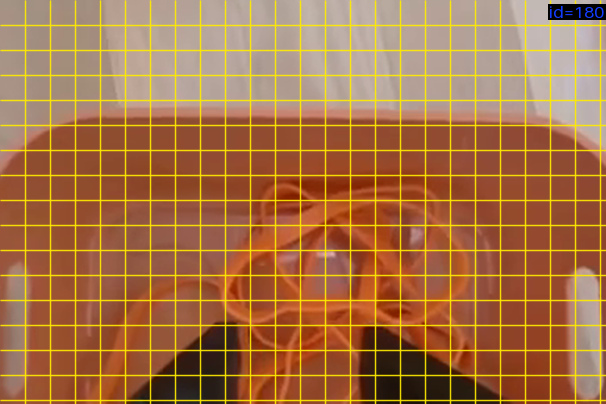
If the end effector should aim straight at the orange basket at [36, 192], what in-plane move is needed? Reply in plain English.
6.4 cm to the left and 1.8 cm up in the gripper frame.
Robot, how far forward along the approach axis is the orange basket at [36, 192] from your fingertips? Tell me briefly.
Something like 4.4 cm.
